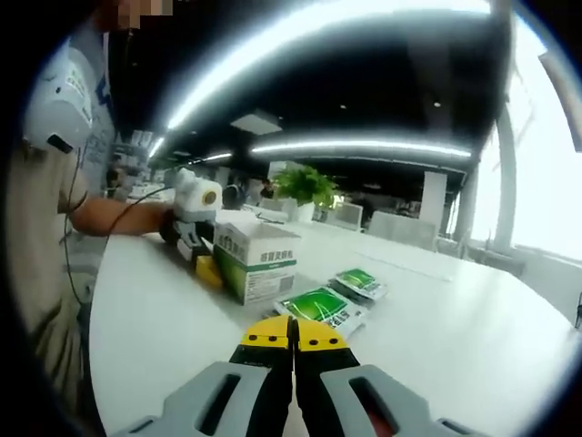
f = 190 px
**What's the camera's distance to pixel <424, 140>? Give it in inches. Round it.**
114in.

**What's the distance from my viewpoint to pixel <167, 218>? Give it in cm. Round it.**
27cm.

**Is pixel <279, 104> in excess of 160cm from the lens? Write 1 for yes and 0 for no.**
1

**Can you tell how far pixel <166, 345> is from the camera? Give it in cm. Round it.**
10cm.

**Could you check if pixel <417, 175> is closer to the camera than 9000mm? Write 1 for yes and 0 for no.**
1

